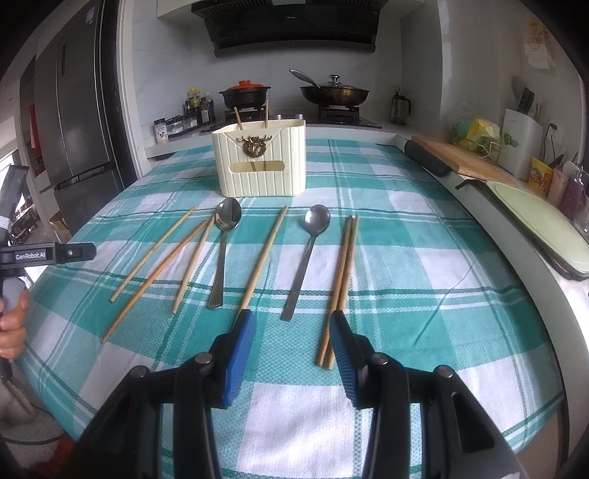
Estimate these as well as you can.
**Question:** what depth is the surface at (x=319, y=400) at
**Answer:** Approx. 143 mm.

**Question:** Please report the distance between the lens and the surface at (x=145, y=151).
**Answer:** Approx. 776 mm.

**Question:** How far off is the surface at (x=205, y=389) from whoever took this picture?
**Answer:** Approx. 61 mm.

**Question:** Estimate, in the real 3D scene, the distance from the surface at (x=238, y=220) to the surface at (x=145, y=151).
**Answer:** Approx. 826 mm.

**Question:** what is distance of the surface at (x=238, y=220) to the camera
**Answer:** Approx. 332 mm.

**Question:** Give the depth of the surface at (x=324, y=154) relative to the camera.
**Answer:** Approx. 605 mm.

